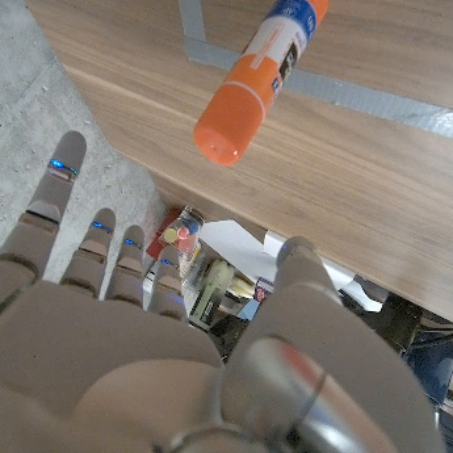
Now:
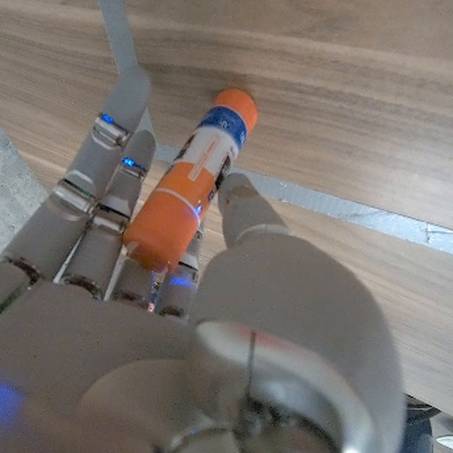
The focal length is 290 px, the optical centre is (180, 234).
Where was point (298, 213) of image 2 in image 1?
[350, 117]
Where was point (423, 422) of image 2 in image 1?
[446, 343]
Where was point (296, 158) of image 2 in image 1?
[356, 50]
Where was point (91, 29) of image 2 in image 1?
out of view
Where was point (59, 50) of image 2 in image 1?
out of view
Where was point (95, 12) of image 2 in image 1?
out of view
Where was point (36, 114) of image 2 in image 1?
[82, 21]
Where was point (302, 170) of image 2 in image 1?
[361, 65]
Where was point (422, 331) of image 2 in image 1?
out of view
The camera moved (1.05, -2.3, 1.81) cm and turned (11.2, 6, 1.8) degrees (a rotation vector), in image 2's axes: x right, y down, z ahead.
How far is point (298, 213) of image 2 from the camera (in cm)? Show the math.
Same point in image 1: (350, 117)
Lens distortion: small, but non-square pixels can throw off triangulation
Depth by eye ≈ 21.2 cm
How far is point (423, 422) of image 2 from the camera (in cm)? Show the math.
Same point in image 1: (446, 343)
Lens distortion: small, but non-square pixels can throw off triangulation
Depth by eye ≈ 47.3 cm
